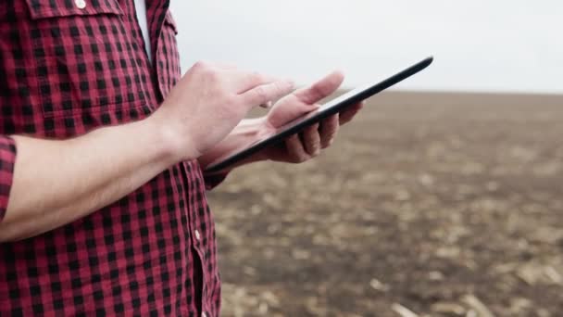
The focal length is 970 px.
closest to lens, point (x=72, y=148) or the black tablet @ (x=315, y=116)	point (x=72, y=148)
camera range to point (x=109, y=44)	84.6 centimeters
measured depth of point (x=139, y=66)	87.6 centimeters
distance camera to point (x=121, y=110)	85.1 centimeters
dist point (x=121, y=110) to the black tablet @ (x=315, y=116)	18.6 centimeters
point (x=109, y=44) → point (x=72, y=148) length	11.8 centimeters
